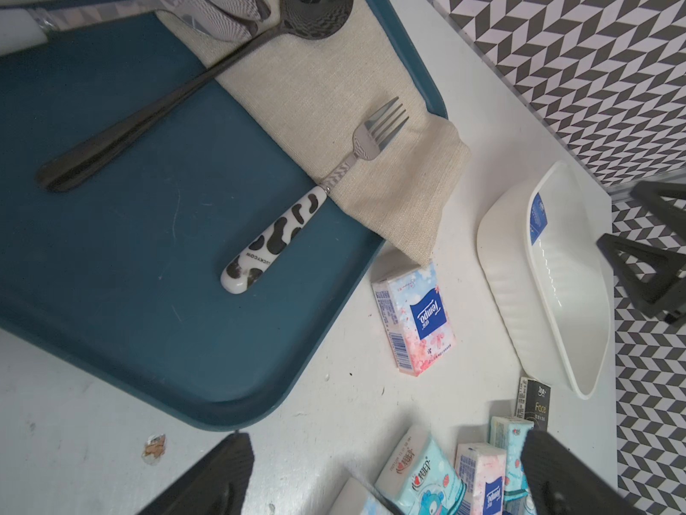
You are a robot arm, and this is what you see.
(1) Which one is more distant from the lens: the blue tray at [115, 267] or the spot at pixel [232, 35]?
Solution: Probably the spot at pixel [232, 35].
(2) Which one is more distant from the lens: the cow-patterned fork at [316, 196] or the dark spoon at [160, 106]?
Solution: Probably the cow-patterned fork.
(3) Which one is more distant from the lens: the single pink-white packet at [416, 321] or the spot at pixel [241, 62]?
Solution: Probably the single pink-white packet at [416, 321].
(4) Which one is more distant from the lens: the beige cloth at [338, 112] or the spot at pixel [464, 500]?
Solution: Probably the spot at pixel [464, 500].
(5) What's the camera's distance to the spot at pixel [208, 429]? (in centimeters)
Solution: I'd estimate 15.3 cm.
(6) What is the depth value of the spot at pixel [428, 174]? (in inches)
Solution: The camera is 9.3 in from the spot at pixel [428, 174].
